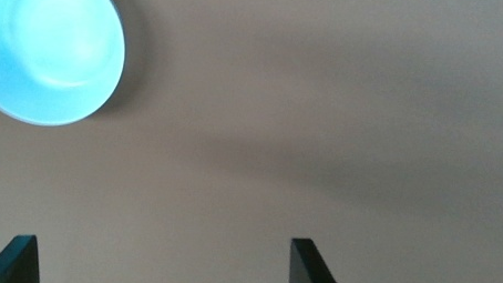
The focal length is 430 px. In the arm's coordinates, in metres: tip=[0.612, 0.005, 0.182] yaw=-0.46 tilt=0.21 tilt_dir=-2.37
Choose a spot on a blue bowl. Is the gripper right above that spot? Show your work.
Blue bowl: at (40, 40)
Spot straight below the gripper: (196, 93)
Error right in the picture ≈ -0.121 m
Error up in the picture ≈ 0.045 m
Picture right, in the arm's axes = (cos(yaw), sin(yaw)) = (cos(-0.46), sin(-0.46)) = (0.896, -0.444)
Picture up, in the arm's axes = (-sin(yaw), cos(yaw)) = (0.444, 0.896)
Move = error right × picture right + error up × picture up = -0.121 × (0.896, -0.444) + 0.045 × (0.444, 0.896) = (-0.088, 0.094) m
Goal = tip + move = (0.612, 0.005) + (-0.088, 0.094) = (0.524, 0.099) m
Length of the move = √((-0.088)² + 0.094²) = 0.129 m
Lined up (within 0.02 m)? 0.129 ≥ 0.02, so no
